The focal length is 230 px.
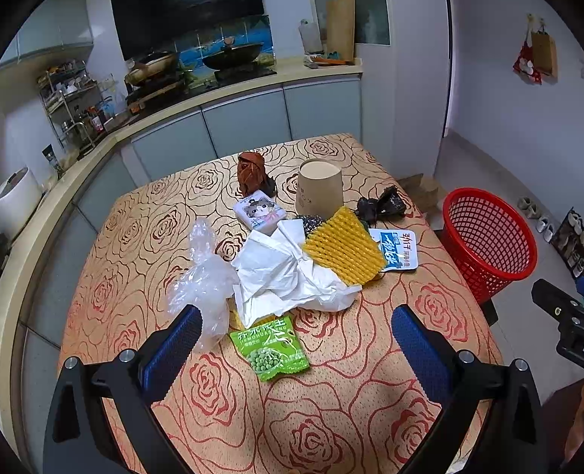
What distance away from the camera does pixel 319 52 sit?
107.8 cm

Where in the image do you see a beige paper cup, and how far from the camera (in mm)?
(320,189), 267 mm

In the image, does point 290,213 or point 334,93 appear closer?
point 290,213

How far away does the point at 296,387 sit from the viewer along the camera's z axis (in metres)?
0.188

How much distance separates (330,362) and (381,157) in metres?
1.050

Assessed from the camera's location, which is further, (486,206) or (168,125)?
(168,125)

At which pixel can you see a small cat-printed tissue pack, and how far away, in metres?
(260, 213), 0.319 metres

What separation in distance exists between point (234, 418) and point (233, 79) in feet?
3.936

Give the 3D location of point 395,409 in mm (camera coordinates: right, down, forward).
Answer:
(96, 159, 155)

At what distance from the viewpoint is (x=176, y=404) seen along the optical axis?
0.179m

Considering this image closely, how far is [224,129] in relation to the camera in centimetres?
92.4

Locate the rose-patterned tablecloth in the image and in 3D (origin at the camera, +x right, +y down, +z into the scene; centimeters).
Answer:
(333, 426), at (3.7, 17.1, 15.6)

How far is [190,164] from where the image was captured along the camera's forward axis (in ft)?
3.241

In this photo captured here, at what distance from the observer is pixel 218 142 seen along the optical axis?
3.147 feet

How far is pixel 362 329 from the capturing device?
0.219m

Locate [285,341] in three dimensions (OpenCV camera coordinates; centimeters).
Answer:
(-0.6, 9.3, 19.3)

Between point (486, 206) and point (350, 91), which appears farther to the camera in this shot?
point (350, 91)

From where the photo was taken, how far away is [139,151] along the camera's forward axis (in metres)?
0.852

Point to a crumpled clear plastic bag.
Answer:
(205, 279)

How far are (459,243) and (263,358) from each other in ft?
0.963

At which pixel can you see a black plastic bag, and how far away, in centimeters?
[382, 207], 29.4 centimeters

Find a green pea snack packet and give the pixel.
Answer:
(270, 347)

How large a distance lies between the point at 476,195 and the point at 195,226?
48.2 cm
